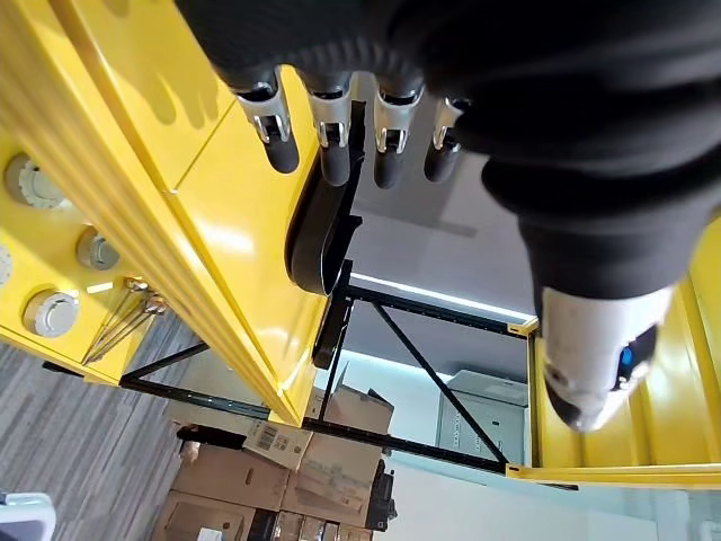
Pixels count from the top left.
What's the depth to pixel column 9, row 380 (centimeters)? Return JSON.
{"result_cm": 77.4}
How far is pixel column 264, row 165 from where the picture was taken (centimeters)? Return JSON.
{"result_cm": 25.6}
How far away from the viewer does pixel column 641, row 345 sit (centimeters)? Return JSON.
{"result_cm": 7.1}
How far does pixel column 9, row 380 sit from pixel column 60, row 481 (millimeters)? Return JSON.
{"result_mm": 389}
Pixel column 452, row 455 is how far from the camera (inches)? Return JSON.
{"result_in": 38.0}
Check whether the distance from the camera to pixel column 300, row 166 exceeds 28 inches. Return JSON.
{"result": false}
